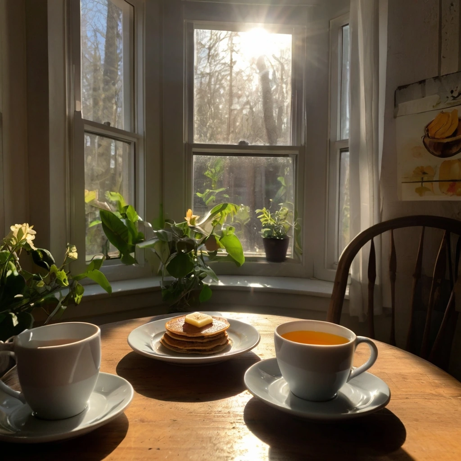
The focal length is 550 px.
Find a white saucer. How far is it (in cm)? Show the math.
Pixel: (333, 409)
Endpoints: (245, 384), (387, 402)
Apparent size = sqrt((387 - 245)**2 + (402 - 384)**2) = 143 px
Actual size ~ 16.5 cm
Distance = focal length * actual size / apparent size = 550 * 16.5 / 143 = 63.5 cm
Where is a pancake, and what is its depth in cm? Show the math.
Pixel: (194, 350)
Endpoints: (161, 344), (225, 348)
Apparent size = sqrt((225 - 161)**2 + (348 - 344)**2) = 64 px
Actual size ~ 8.8 cm
Distance = focal length * actual size / apparent size = 550 * 8.8 / 64 = 75.6 cm
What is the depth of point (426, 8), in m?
1.151
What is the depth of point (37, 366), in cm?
57.4
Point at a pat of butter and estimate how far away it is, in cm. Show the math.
Pixel: (198, 319)
Endpoints: (184, 319), (212, 320)
Apparent size = sqrt((212 - 184)**2 + (320 - 319)**2) = 28 px
Actual size ~ 4.0 cm
Distance = focal length * actual size / apparent size = 550 * 4.0 / 28 = 78.6 cm
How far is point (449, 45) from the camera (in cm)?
111.0
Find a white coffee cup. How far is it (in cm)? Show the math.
Pixel: (319, 359)
Endpoints: (276, 358), (373, 362)
Apparent size = sqrt((373 - 276)**2 + (362 - 358)**2) = 97 px
Actual size ~ 10.9 cm
Distance = focal length * actual size / apparent size = 550 * 10.9 / 97 = 61.8 cm
